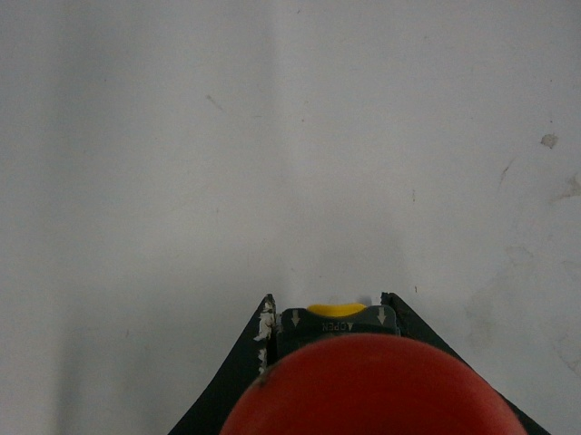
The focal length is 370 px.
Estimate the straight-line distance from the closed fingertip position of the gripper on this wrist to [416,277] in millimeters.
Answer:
29

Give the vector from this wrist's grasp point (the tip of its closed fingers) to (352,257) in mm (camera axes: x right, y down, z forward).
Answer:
(8, -13, 11)

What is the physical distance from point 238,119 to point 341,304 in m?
0.07

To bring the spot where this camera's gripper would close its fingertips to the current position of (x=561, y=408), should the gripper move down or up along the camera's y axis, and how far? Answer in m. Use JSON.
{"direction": "down", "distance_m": 0.028}

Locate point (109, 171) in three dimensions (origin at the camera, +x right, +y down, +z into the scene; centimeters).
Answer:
(-6.2, -1.8, 12.0)

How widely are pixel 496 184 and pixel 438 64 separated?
46 mm

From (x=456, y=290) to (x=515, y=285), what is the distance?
0.72 inches

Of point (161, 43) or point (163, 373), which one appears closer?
point (163, 373)

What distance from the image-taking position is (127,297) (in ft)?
0.36

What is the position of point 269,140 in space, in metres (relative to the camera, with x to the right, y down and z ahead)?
(-0.010, -0.028, 0.121)

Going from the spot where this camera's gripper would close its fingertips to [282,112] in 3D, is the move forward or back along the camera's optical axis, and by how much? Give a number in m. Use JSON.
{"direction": "forward", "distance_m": 0.023}

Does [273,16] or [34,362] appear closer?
[34,362]

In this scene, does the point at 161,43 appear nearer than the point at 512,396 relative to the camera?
No

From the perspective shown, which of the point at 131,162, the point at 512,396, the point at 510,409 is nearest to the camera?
the point at 510,409

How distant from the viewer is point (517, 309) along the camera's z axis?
108mm

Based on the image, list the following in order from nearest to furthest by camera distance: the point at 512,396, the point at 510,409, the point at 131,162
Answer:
the point at 510,409
the point at 512,396
the point at 131,162

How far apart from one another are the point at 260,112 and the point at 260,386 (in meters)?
0.09

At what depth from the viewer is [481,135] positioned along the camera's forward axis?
12.1 cm

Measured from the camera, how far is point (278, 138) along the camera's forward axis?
0.12 m

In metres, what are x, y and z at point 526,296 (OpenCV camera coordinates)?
(0.068, 0.021, 0.109)

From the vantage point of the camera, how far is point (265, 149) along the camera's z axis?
4.73 inches

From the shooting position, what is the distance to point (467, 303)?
0.11 metres

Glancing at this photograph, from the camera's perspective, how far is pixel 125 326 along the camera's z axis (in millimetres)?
109

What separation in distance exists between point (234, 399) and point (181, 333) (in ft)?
0.16

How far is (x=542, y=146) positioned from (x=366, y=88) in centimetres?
6.1

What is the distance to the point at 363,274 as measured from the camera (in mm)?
110

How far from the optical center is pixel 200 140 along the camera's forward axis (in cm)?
12.2
